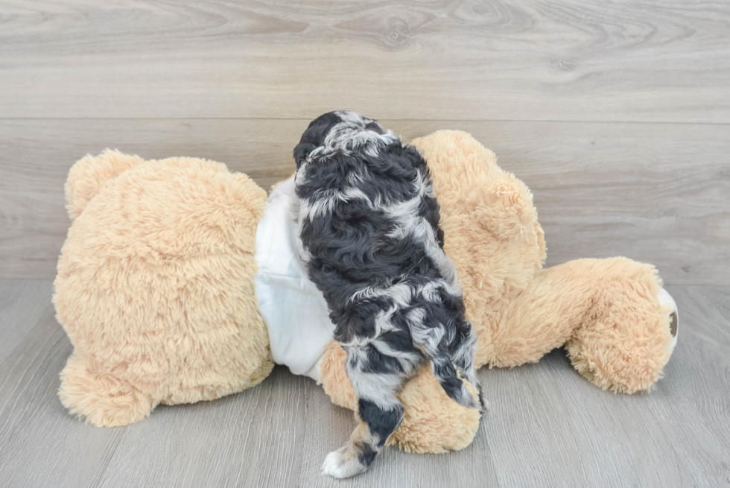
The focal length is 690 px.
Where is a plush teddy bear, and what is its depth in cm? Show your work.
Position in the image: (255, 301)
Edges: (58, 283), (675, 305)
Size in the image = √((675 − 58)² + (305 − 283)²) = 617 px
True size ≈ 61.6 cm
Depth = focal length × true size / size in the image = 690 × 61.6 / 617 = 68.9 cm
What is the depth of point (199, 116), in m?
0.804
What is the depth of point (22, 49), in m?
0.779
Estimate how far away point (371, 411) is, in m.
0.604
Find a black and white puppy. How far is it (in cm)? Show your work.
Position in the image: (381, 272)
Edges: (351, 114), (398, 424)
Size in the image = √((398 − 351)² + (424 − 114)²) = 314 px
True size ≈ 28.1 cm
Depth = focal length × true size / size in the image = 690 × 28.1 / 314 = 61.7 cm
